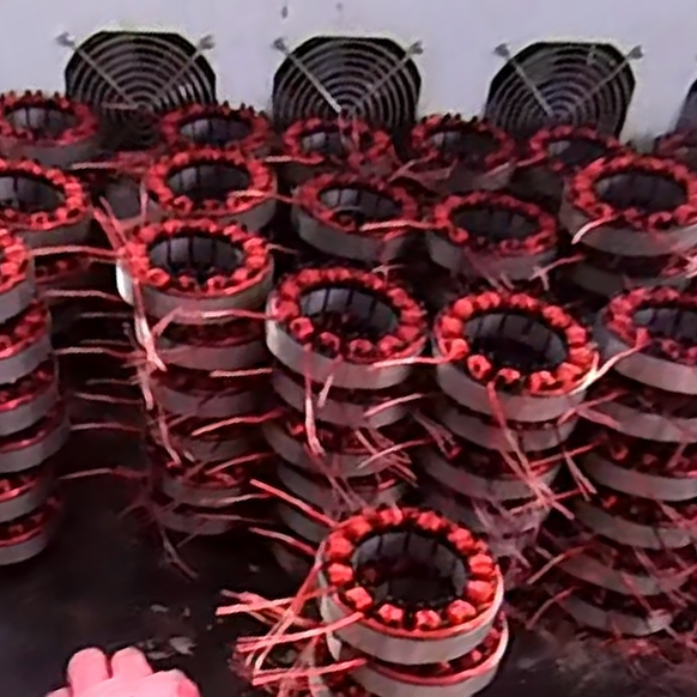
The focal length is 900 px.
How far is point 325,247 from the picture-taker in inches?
24.69

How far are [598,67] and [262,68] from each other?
0.260 meters

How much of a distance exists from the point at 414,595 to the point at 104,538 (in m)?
0.226

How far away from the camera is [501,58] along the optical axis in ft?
2.491

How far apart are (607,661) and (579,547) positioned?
79 millimetres

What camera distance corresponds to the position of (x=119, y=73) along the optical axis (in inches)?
28.46

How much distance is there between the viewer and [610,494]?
543mm

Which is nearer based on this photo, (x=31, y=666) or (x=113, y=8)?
(x=31, y=666)

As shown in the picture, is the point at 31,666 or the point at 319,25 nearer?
the point at 31,666

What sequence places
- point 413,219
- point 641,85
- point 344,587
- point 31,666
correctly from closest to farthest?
point 344,587 → point 31,666 → point 413,219 → point 641,85

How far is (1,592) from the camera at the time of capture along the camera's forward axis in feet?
1.742

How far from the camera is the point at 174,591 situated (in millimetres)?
554

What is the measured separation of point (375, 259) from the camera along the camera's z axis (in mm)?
619

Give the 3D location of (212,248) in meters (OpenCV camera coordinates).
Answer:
(-0.084, -0.057, 0.561)

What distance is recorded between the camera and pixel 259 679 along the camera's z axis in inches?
15.22

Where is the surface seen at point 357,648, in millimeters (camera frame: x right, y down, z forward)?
(5, 142, 413)

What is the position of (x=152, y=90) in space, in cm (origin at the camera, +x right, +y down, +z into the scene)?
(-15.3, -19.3, 73.1)

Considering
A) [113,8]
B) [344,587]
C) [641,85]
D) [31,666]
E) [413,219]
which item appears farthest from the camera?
[641,85]

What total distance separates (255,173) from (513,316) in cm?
20.5

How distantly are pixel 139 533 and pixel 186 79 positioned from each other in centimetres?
35.4

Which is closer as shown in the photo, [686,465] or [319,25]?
[686,465]

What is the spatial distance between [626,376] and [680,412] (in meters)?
0.036

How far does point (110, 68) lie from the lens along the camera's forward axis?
720 mm
